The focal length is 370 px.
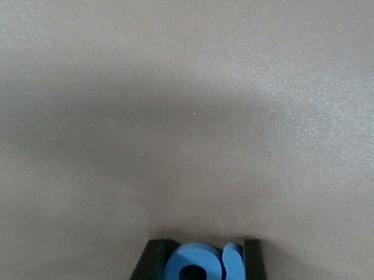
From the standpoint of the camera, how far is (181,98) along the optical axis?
15.7cm

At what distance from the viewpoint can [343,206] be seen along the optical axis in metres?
0.152

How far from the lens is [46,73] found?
0.162m

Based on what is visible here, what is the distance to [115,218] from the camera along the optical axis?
163mm

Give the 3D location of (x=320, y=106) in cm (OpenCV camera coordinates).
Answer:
(5.6, -1.4, 15.0)

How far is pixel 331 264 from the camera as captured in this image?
6.06 inches

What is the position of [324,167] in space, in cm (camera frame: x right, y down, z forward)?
(5.8, 1.2, 15.2)

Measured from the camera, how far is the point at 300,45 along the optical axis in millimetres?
150

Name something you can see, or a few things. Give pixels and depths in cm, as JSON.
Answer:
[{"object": "blue letter", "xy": [202, 273], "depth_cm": 15.1}]

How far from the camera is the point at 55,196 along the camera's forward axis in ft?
0.543

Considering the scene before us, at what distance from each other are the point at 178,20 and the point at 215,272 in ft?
0.337

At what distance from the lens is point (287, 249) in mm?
156

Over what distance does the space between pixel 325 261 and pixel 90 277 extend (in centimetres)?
10.1

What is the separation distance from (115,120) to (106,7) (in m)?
0.047

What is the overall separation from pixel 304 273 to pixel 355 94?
7.9cm
